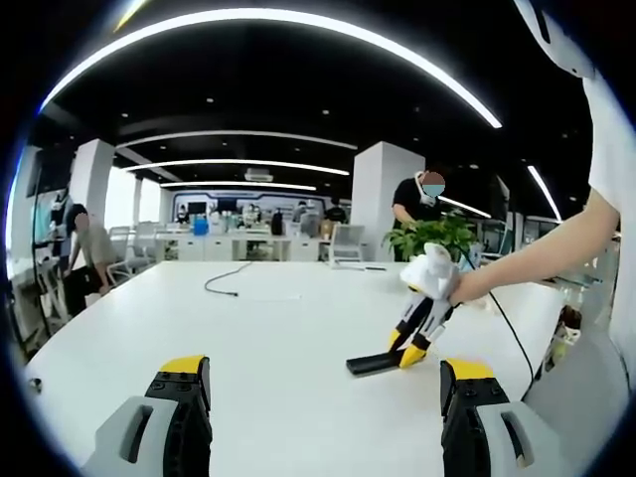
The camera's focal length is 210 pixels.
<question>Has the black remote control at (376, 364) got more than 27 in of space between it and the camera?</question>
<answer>No</answer>
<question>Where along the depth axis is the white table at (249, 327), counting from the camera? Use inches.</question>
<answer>16.2 in</answer>
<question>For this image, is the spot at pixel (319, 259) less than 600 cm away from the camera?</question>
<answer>Yes</answer>
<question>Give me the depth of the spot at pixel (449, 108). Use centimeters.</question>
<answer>183.6 cm</answer>
